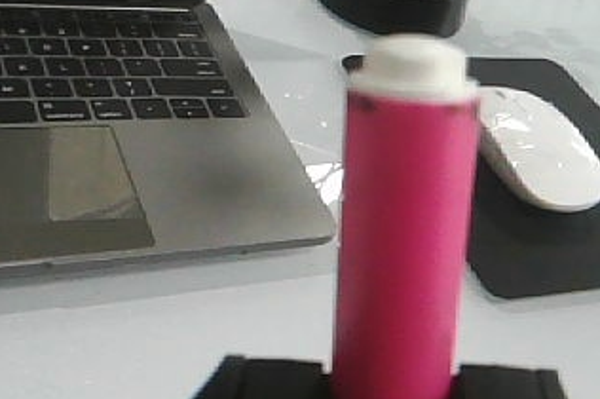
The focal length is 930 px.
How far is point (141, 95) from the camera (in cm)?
46.2
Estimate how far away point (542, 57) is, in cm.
63.4
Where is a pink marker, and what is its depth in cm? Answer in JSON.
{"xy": [412, 97], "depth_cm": 9.1}
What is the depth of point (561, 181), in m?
0.483
